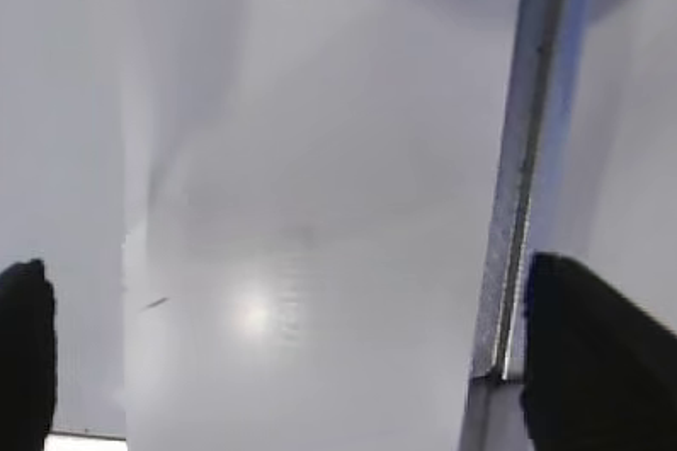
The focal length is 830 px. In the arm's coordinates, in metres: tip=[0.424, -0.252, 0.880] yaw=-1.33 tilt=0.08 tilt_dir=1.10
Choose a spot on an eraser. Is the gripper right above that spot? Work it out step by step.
Eraser: pixel (313, 203)
Going straight down, the gripper lands at: (289, 247)
Gap right in the image ≈ 0.004 m
Gap up in the image ≈ 0.007 m
Image right, in the arm's axes = (cos(yaw), sin(yaw)) = (cos(-1.33), sin(-1.33)) = (0.238, -0.971)
Image up, in the arm's axes = (-sin(yaw), cos(yaw)) = (0.971, 0.238)
Move = gap right × image right + gap up × image up = 0.004 × (0.238, -0.971) + 0.007 × (0.971, 0.238) = (0.008, -0.002) m
Goal = tip + move = (0.424, -0.252) + (0.008, -0.002) = (0.432, -0.254) m
Length of the move = √(0.008² + (-0.002)²) = 0.008 m
Lined up (within 0.02 m)? 0.008 < 0.02, so yes
